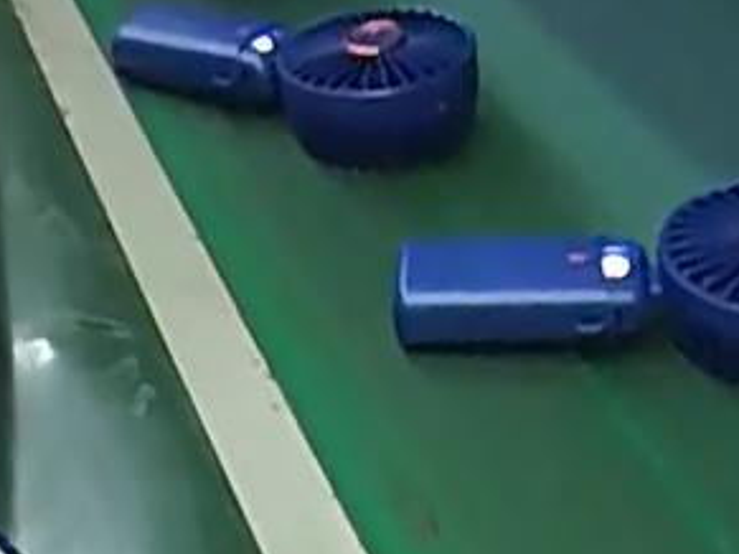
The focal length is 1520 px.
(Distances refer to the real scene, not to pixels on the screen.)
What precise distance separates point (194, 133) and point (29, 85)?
91 millimetres

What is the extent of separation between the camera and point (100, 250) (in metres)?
0.599

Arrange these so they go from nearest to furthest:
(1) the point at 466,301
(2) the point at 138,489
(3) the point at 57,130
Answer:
(2) the point at 138,489 → (1) the point at 466,301 → (3) the point at 57,130

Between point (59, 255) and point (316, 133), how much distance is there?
132 millimetres

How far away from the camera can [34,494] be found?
1.657 ft

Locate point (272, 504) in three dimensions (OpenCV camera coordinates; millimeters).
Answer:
(-33, 77, 511)

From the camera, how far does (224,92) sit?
718 mm

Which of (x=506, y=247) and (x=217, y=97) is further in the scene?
(x=217, y=97)

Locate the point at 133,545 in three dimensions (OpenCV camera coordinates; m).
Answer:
(-0.074, 0.084, 0.473)

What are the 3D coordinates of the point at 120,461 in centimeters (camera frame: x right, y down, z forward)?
(-8.3, 6.2, 50.4)

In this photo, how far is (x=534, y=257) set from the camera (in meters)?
0.569

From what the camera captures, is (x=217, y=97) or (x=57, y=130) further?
(x=217, y=97)

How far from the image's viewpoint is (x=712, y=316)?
53.4cm

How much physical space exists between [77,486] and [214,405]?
8.5 cm

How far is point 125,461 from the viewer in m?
0.505

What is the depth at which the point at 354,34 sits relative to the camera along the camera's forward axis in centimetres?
67.7

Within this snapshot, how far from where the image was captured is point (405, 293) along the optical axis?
0.558 m

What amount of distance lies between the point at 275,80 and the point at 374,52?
0.063 meters

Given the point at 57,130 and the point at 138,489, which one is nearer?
the point at 138,489

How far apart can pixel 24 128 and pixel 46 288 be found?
0.101 meters

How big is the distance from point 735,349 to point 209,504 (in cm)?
19.1

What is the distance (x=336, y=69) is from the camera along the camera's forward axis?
0.668 meters

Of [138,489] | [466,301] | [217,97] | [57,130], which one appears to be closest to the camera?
[138,489]
